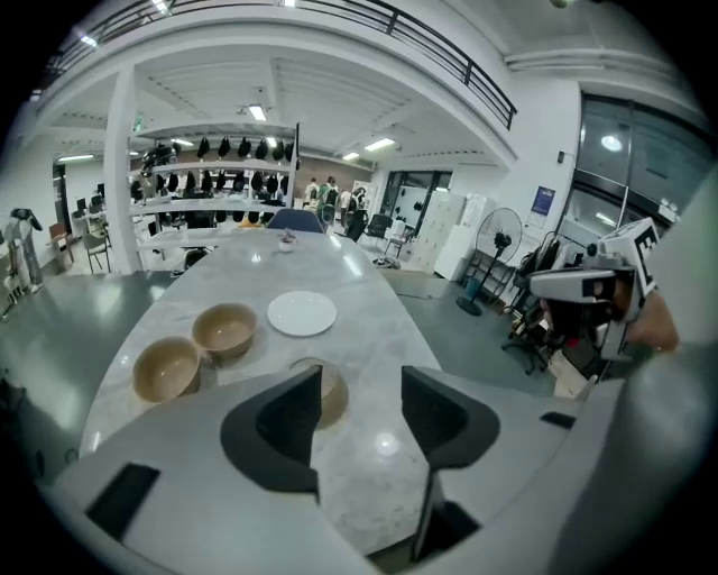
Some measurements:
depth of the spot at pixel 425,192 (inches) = 165.4
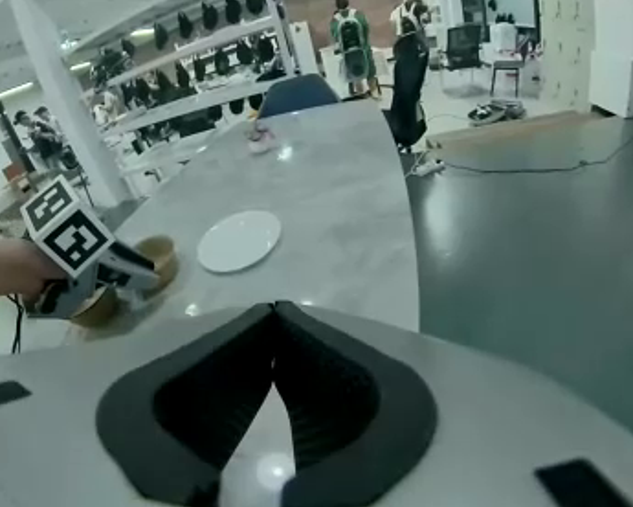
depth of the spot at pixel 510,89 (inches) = 118.0
